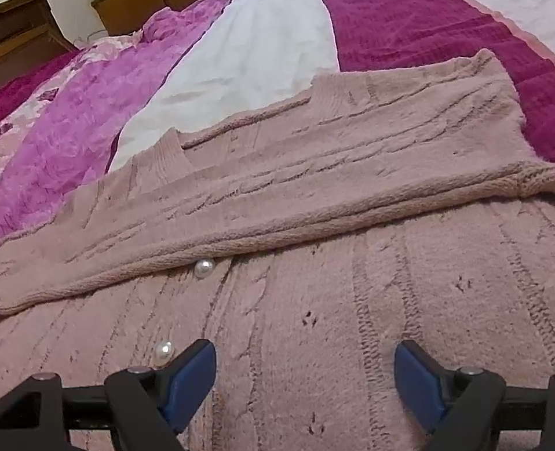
### Which sits further from the lens, pixel 91,104 or pixel 51,236? Reply in plain English.
Ranking pixel 51,236 and pixel 91,104 by depth, the farther comes out as pixel 91,104.

### Range to pixel 232,333? Reply in plain English.
The depth of pixel 232,333 is 7.7 inches.

### Checking: how far is pixel 256,203 from my camera right now? Reply in plain English.
From the lens, pixel 256,203 is about 11.1 inches away.

### What's the as-the-crow-flies distance from pixel 232,333 to pixel 256,203? Reply in plain English.
As the crow flies, pixel 232,333 to pixel 256,203 is 4.3 inches.

### distance from camera to pixel 59,84? Reply in plain English.
Relative to the camera, pixel 59,84 sits at a depth of 44.2 inches.

